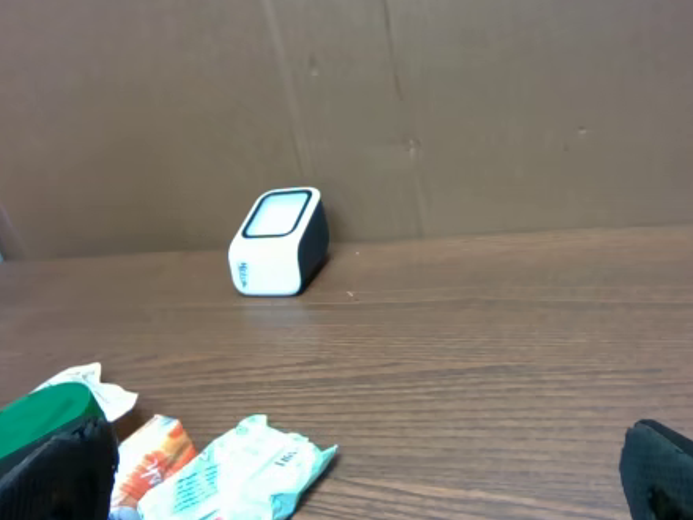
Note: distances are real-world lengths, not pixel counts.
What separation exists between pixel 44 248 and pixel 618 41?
97.4cm

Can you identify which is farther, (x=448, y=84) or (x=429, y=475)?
(x=448, y=84)

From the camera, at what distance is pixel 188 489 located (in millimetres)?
305

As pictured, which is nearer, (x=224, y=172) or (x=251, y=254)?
(x=251, y=254)

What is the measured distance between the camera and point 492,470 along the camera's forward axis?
310 millimetres

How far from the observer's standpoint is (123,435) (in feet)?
1.379

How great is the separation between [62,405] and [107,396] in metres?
0.118

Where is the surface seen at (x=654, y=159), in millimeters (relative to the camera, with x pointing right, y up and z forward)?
(331, 108, 524)

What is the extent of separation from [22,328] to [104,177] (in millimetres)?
272

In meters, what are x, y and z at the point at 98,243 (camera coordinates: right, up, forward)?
(-0.424, 0.029, 0.904)

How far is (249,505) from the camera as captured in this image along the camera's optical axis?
11.84 inches

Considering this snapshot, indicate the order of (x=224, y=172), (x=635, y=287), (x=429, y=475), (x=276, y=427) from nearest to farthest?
1. (x=429, y=475)
2. (x=276, y=427)
3. (x=635, y=287)
4. (x=224, y=172)

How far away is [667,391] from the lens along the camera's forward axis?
0.332m

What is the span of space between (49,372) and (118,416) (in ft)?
0.601

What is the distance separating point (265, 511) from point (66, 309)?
50.9 centimetres

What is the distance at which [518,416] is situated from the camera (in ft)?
1.125

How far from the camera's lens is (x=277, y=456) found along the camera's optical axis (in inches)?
13.07

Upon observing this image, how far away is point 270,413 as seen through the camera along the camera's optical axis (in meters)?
0.406

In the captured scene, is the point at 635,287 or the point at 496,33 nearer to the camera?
the point at 635,287

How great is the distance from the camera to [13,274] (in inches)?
34.48

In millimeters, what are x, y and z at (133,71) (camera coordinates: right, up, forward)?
(-290, 257, 712)

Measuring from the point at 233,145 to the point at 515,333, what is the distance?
1.511 ft

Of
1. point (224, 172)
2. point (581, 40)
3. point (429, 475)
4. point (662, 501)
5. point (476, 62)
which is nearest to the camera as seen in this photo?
point (662, 501)
